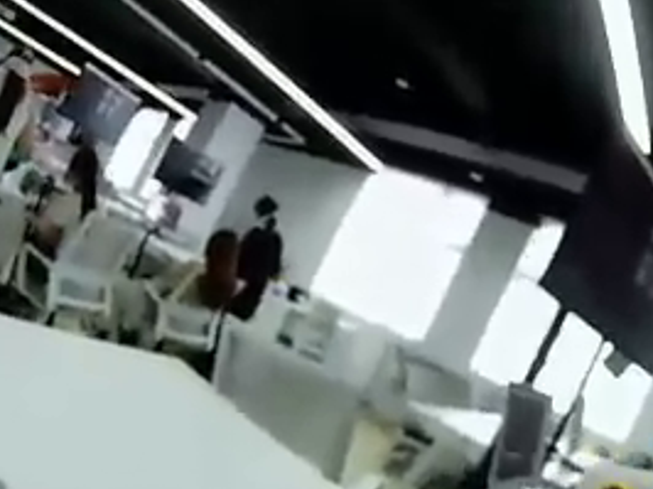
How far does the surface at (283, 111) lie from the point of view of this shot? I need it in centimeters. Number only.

594.4

